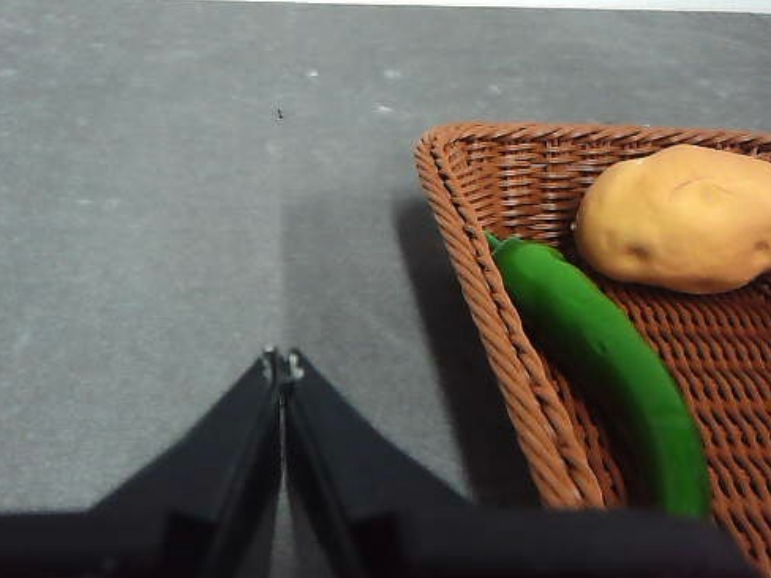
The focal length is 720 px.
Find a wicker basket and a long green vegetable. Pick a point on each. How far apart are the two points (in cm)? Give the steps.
Wicker basket: at (484, 277), depth: about 25.5 cm
Long green vegetable: at (594, 354), depth: about 25.9 cm
Difference across the image: about 4.9 cm
Depth difference = 25.9 - 25.5 = 0.4 cm
Straight-line distance = sqrt(difference across the image^2 + depth difference^2) = sqrt(4.9^2 + 0.4^2) = 4.9 cm
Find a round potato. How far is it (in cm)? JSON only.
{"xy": [681, 220], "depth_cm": 29.6}
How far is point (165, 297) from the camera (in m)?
0.334
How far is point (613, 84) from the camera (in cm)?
57.7
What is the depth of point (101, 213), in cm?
39.0
